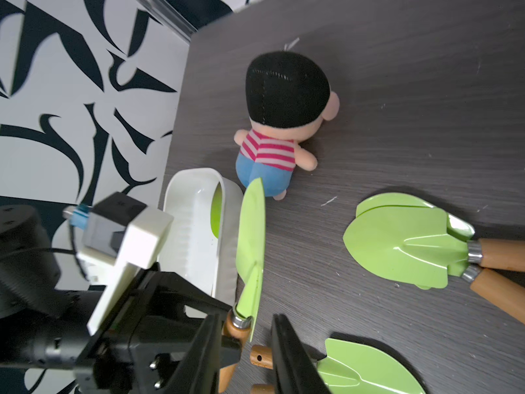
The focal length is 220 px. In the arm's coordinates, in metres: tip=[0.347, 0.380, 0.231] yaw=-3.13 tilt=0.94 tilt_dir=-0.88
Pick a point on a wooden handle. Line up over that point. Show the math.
Wooden handle: pixel (512, 251)
Spot straight below the gripper: (373, 280)
Gap right in the picture ~ 0.106 m
Gap up in the picture ~ 0.031 m
Picture right, in the arm's axes = (cos(yaw), sin(yaw)) = (cos(-3.13), sin(-3.13)) = (-1.000, -0.012)
Picture up, in the arm's axes = (-sin(yaw), cos(yaw)) = (0.012, -1.000)
Move = gap right * picture right + gap up * picture up = 0.106 * (-1.000, -0.012) + 0.031 * (0.012, -1.000) = (-0.106, -0.032) m
New position = tip + move = (0.347, 0.380) + (-0.106, -0.032) = (0.241, 0.348) m
Length of the move = sqrt((-0.106)**2 + (-0.032)**2) = 0.111 m
Lined up already (within 0.02 m)? 0.111 >= 0.02, so no
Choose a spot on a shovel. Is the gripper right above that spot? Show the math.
Shovel: pixel (411, 242)
Spot straight below the gripper: (373, 280)
Gap right in the picture ~ 0.041 m
Gap up in the picture ~ 0.038 m
Picture right, in the arm's axes = (cos(yaw), sin(yaw)) = (cos(-3.13), sin(-3.13)) = (-1.000, -0.012)
Picture up, in the arm's axes = (-sin(yaw), cos(yaw)) = (0.012, -1.000)
Move = gap right * picture right + gap up * picture up = 0.041 * (-1.000, -0.012) + 0.038 * (0.012, -1.000) = (-0.041, -0.038) m
New position = tip + move = (0.347, 0.380) + (-0.041, -0.038) = (0.306, 0.342) m
Length of the move = sqrt((-0.041)**2 + (-0.038)**2) = 0.056 m
Lined up (within 0.02 m)? 0.056 >= 0.02, so no
